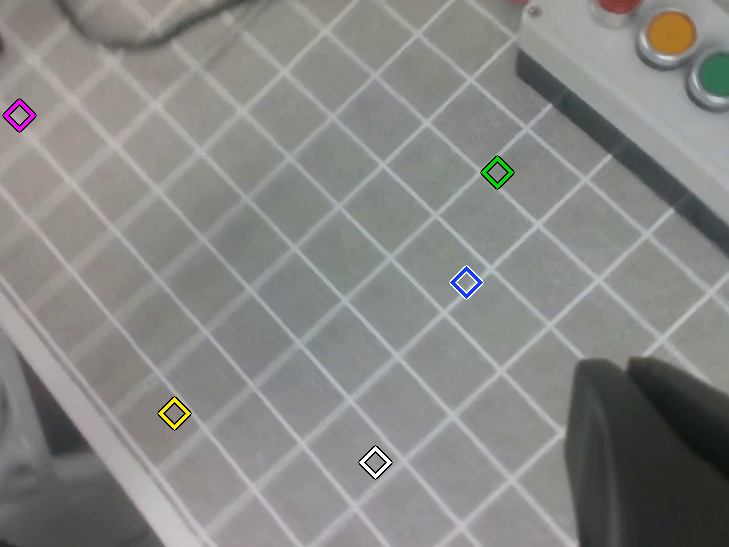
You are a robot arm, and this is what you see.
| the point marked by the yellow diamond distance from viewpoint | 44 cm |
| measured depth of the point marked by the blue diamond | 42 cm |
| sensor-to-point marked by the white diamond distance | 41 cm |
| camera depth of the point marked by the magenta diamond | 50 cm |
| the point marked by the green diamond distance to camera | 43 cm |
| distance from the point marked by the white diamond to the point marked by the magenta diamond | 35 cm |
